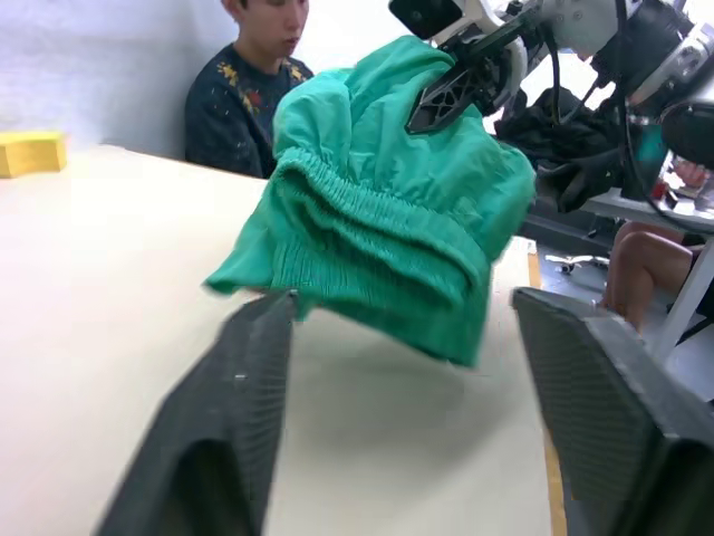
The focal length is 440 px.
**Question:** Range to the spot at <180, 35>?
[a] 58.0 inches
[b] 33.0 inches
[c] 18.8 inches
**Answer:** [b]

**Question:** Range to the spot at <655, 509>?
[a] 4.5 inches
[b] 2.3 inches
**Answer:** [b]

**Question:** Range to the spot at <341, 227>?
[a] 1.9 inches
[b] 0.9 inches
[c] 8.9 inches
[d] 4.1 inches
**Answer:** [c]

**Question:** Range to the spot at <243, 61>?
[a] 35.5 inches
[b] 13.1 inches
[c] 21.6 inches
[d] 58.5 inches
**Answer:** [a]

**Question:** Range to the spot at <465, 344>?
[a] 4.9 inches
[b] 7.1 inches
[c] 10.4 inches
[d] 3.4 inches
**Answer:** [c]

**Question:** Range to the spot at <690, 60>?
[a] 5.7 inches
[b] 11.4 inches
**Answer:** [b]

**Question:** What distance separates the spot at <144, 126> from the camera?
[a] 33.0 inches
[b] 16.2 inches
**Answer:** [a]

